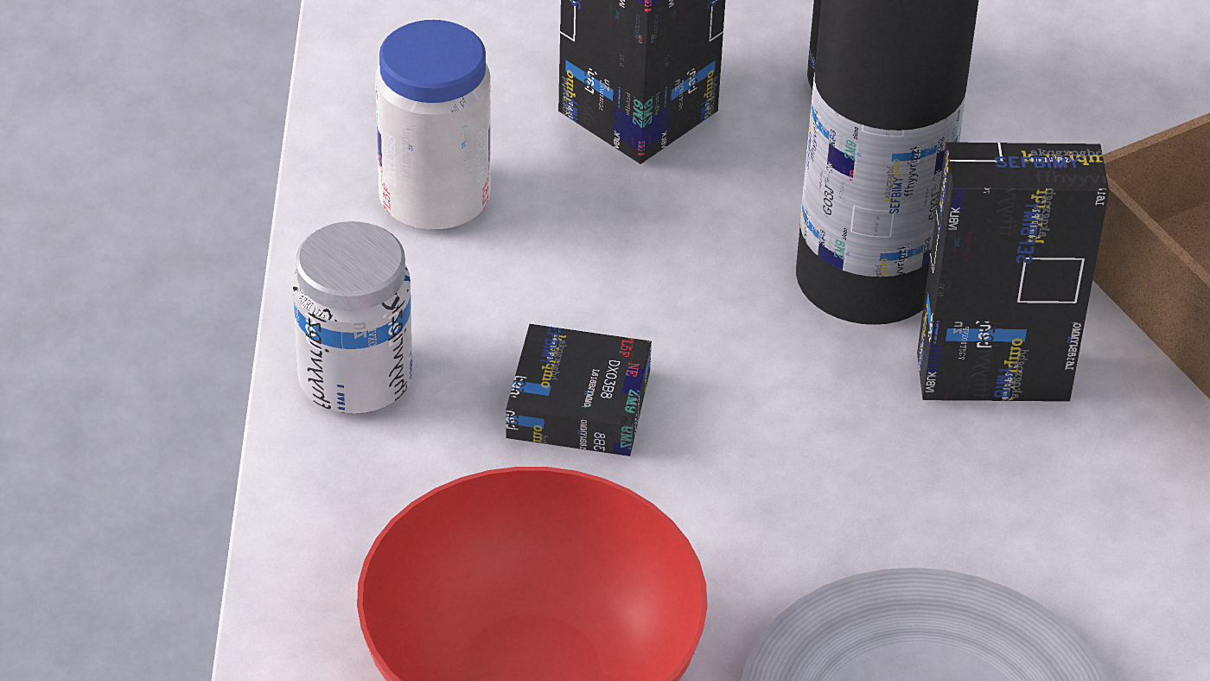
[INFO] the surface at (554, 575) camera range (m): 1.8
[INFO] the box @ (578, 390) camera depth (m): 1.8
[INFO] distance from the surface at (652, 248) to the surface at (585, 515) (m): 0.3
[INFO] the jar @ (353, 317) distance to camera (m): 1.8
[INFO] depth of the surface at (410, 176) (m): 1.9
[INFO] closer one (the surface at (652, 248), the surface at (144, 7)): surface at (652, 248)
